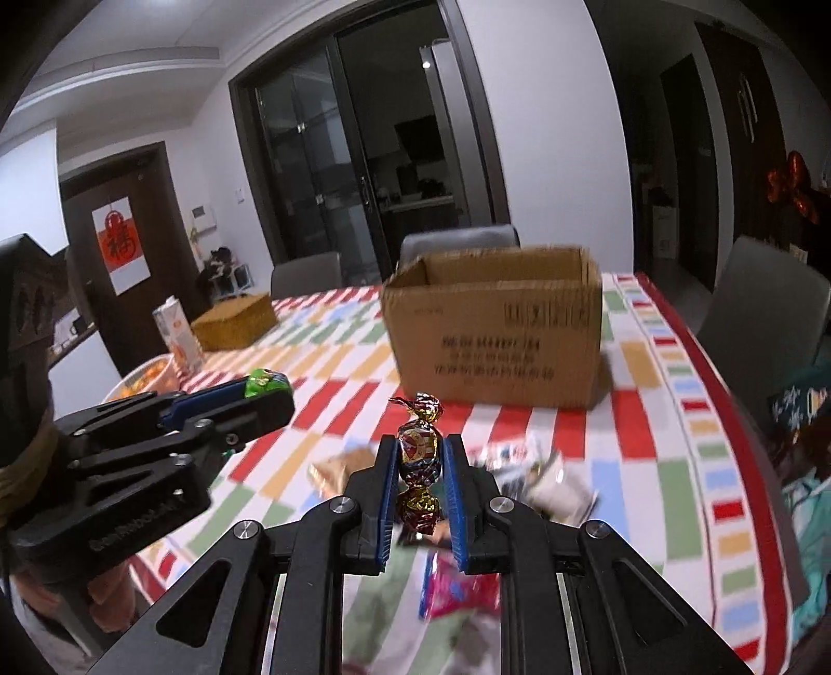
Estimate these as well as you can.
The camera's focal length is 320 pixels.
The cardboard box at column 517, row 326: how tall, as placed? approximately 14.8 cm
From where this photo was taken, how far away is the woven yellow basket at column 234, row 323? approximately 69.3 cm
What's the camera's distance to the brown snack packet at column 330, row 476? approximately 28.1 cm
